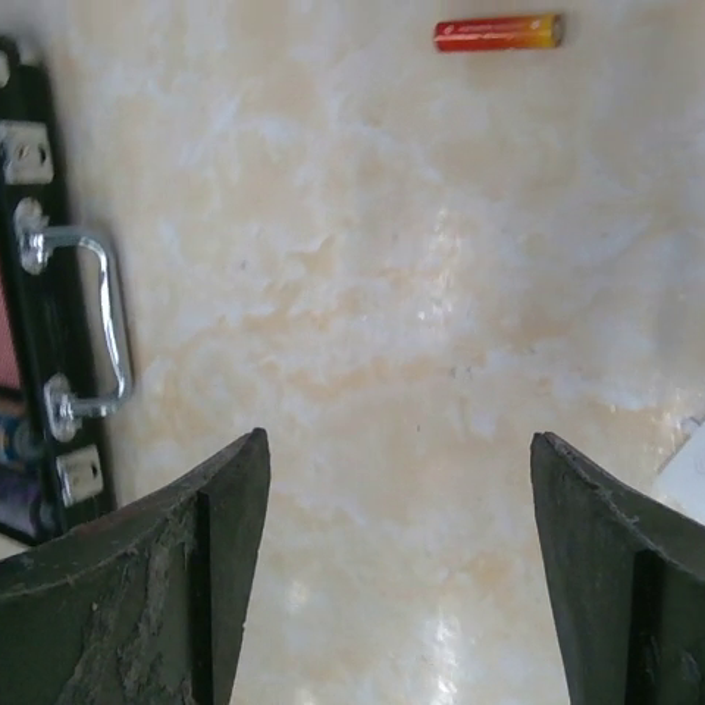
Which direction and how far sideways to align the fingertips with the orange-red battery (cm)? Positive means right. +3.2
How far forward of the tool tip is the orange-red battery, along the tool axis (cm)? 13.6
